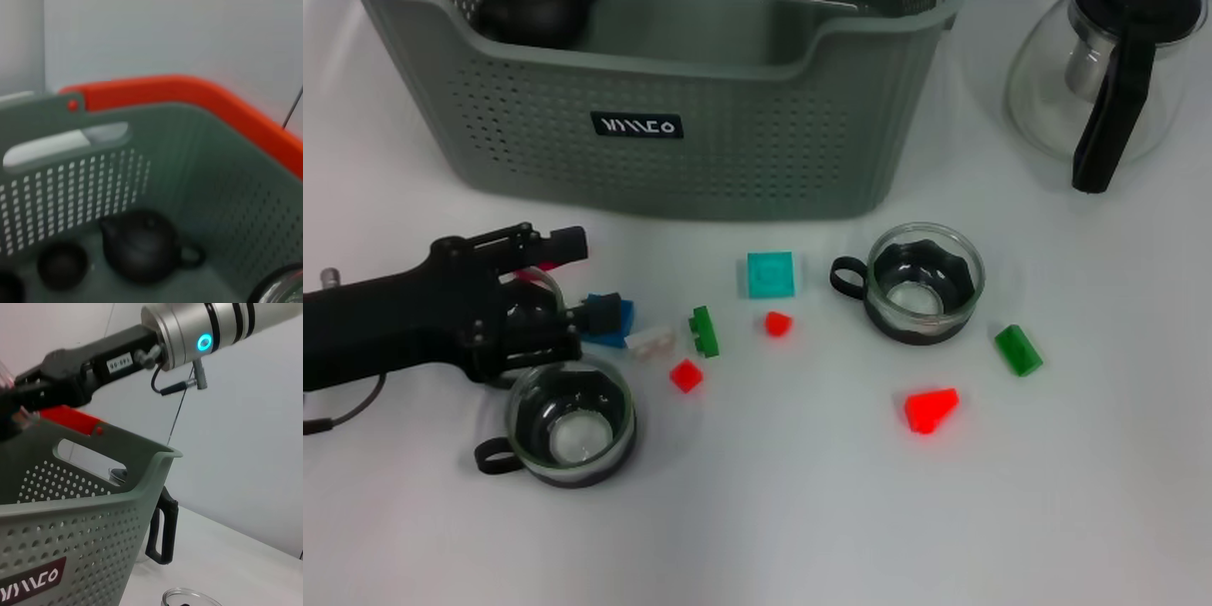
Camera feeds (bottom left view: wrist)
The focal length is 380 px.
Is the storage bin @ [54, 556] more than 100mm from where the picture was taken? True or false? true
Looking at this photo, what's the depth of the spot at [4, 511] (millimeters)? 199
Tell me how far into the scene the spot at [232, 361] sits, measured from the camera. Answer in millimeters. 936
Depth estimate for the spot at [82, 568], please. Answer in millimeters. 290
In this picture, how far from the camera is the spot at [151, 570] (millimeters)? 554
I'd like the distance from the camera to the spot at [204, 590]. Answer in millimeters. 548
